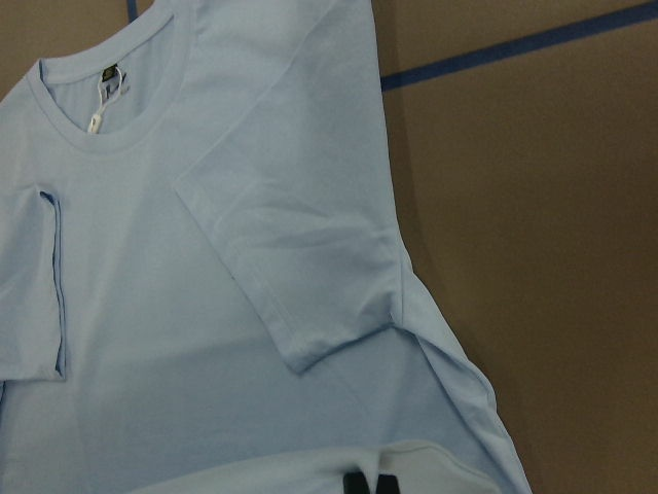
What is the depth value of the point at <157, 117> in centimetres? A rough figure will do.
40
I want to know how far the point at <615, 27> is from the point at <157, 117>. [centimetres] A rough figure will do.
33
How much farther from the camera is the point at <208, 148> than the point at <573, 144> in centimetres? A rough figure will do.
10
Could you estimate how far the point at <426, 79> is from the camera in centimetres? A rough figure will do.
31
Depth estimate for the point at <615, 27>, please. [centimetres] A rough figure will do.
27
